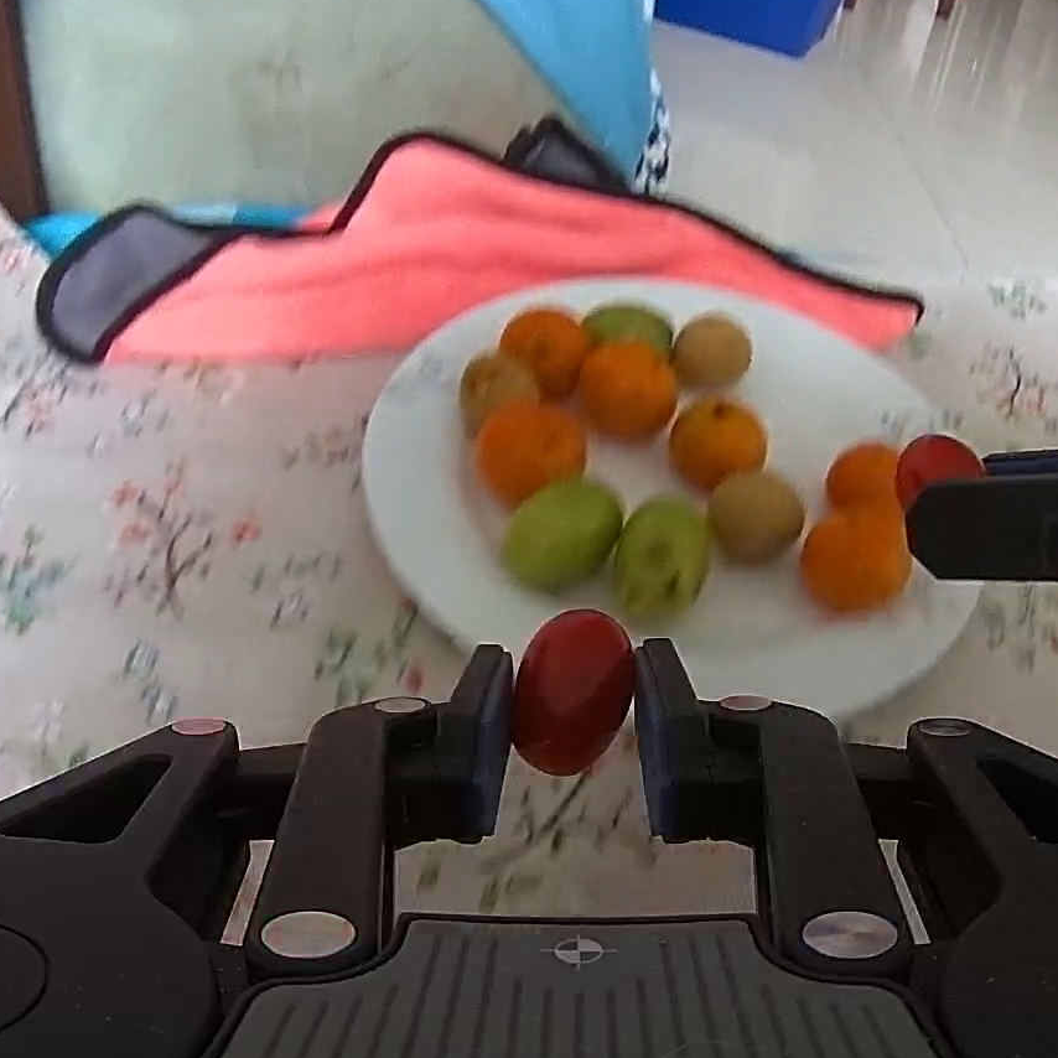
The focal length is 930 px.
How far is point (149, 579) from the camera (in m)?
0.252
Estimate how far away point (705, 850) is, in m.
0.212
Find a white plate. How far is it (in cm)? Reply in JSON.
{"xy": [445, 566], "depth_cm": 25.7}
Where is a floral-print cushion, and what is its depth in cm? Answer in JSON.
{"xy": [24, 529], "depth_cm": 26.1}
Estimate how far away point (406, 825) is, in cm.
9.4
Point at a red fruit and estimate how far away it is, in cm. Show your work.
Location: (575, 690)
Endpoints: (549, 774), (595, 610)
Size in pixels = sqrt((595 - 549)**2 + (774 - 610)**2) = 170 px
Real size ~ 2.5 cm
Depth = focal length * real size / size in pixels = 930 * 2.5 / 170 = 13.7 cm
